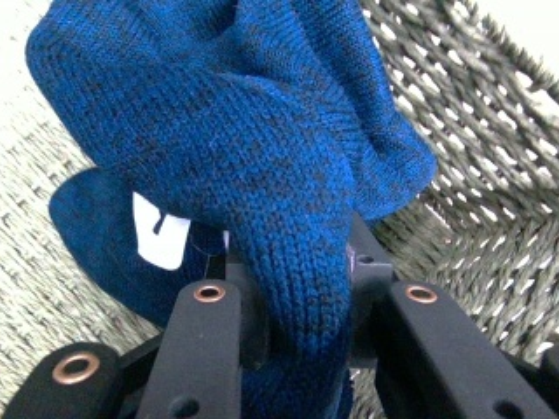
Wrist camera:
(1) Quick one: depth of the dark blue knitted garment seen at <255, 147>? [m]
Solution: Roughly 0.084 metres.
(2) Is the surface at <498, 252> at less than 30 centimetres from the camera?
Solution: yes
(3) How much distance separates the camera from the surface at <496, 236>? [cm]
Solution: About 18.6 centimetres from the camera.
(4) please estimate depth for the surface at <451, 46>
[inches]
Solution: It's about 5.3 inches away.
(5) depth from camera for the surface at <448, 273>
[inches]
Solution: The surface at <448, 273> sits about 8.1 inches away.
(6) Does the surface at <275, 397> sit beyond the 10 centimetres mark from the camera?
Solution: no
